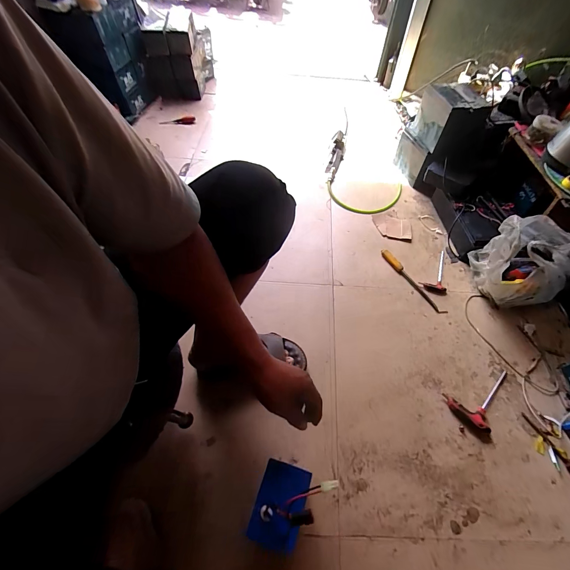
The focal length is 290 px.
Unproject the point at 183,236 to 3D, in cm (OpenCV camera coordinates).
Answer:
(-11.3, -5.6, 34.1)

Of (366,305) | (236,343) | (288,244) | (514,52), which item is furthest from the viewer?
(514,52)

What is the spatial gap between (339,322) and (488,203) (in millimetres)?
714

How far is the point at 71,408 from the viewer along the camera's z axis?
24.5 cm

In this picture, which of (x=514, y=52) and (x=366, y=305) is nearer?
(x=366, y=305)

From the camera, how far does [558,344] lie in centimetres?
82.7

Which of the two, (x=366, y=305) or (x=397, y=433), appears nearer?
(x=397, y=433)

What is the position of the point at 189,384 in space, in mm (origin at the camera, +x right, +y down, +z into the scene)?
(-225, 237, 746)

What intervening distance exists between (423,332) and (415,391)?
17.7 cm

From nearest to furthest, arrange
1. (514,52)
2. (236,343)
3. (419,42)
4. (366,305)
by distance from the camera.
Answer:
(236,343)
(366,305)
(514,52)
(419,42)

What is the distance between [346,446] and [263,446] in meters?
0.194

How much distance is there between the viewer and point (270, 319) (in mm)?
853

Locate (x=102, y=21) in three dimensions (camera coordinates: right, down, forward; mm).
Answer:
(-713, -1043, 1148)

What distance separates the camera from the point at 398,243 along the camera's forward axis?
101.6 centimetres

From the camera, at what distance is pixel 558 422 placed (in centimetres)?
71.5

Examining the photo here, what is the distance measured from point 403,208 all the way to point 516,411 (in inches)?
29.22

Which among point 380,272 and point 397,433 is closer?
point 397,433

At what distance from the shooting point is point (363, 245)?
40.07 inches

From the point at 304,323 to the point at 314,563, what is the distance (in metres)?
0.502

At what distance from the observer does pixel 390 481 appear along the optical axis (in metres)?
0.666

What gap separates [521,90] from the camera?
3.111 ft

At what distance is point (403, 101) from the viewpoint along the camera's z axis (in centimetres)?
140.9

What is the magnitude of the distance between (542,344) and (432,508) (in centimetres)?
57.4
